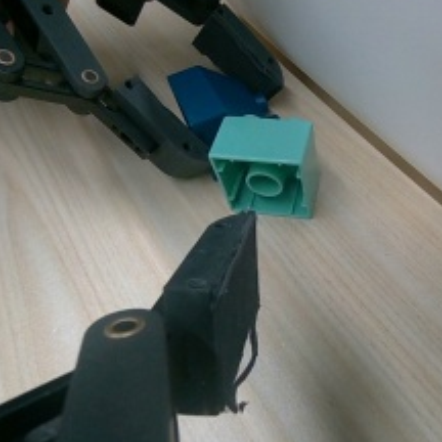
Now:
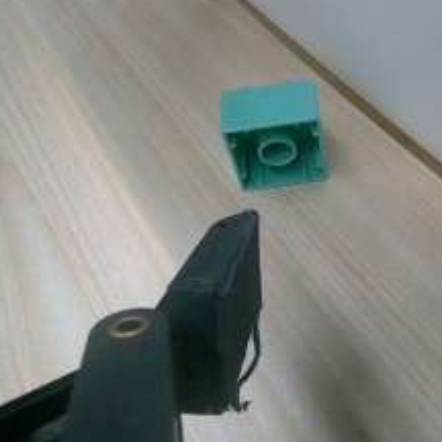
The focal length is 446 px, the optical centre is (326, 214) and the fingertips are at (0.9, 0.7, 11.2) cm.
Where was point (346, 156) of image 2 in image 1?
[343, 189]
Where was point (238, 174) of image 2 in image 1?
[226, 197]
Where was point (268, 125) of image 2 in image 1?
[253, 159]
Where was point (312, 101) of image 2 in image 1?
[300, 143]
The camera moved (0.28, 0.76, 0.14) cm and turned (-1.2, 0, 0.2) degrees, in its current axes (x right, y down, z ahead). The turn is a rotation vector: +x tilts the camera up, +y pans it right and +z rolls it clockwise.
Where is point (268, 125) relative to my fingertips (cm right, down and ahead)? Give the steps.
In image 1: (253, 159)
Lens distortion: small
With the camera's turn undone = (253, 159) rotated by (1.2, 0, -0.2) degrees = (253, 150)
Parallax in y = 150 - 125 = 25 px
Pixels from centre = 150 - 214 = -64 px
Depth = (focal length · move down - pixels from centre · move ahead) / parallax = (446 · 0.76 - (-64) · 0.14) / 25 = (338.96 - (-8.96)) / 25 = 347.92 / 25 = 13.9 cm
Right of the camera = (x - centre x) · depth / focal length = (268 - 326) · 13.9 / 446 = -1.8 cm
Down from the camera = (y - centre y) · depth / focal length = (125 - 214) · 13.9 / 446 = -2.8 cm
From the fingertips = (right, down, depth) - fingertips = (-1.8, -2.8, 13.9) - (0.9, 0.7, 11.2) = (-2.7, -3.5, 2.7) cm
Would the fingertips close on that exact spot? no
